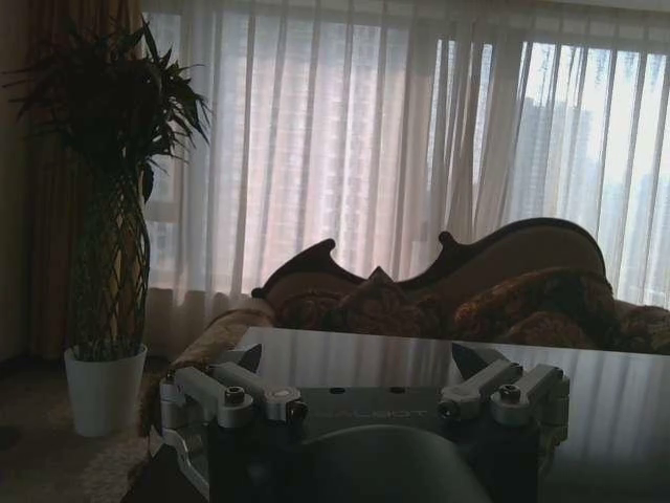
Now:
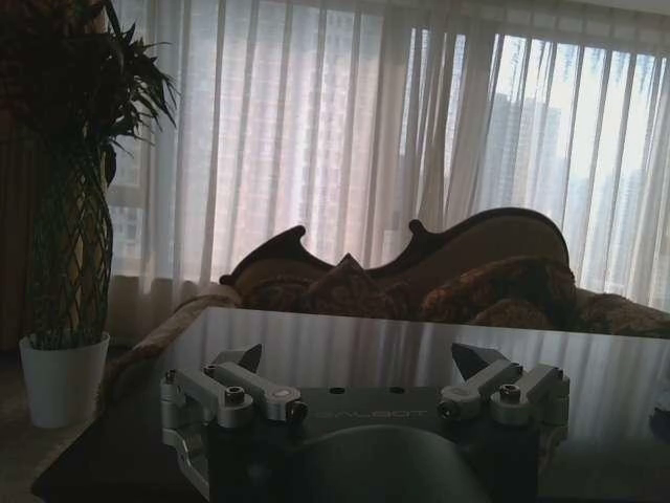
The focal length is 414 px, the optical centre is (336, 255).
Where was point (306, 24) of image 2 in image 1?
[332, 39]
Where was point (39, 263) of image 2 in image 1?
[82, 278]
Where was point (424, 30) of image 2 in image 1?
[450, 42]
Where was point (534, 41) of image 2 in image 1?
[564, 47]
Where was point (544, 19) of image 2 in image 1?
[574, 25]
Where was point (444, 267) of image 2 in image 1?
[475, 279]
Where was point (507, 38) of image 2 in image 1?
[535, 45]
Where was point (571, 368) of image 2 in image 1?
[619, 393]
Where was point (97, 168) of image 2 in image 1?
[136, 186]
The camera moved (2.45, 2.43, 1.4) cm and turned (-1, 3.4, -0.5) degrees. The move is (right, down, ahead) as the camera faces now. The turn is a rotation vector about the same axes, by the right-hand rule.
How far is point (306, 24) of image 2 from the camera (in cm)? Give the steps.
Same point in image 1: (332, 39)
Lens distortion: small
Corrected for the turn = (332, 39) rotated by (1, -3.4, 0.5) degrees = (309, 29)
Parallax in y = 29 - 24 = 5 px, too small to triangulate
Estimated depth ≈ 236.2 cm
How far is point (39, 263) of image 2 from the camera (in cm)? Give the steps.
Same point in image 1: (82, 278)
Lens distortion: small
Corrected for the turn = (82, 278) rotated by (1, -3.4, 0.5) degrees = (47, 269)
Parallax in x = 47 - 39 = 8 px, too small to triangulate
Estimated depth ≈ 161.6 cm
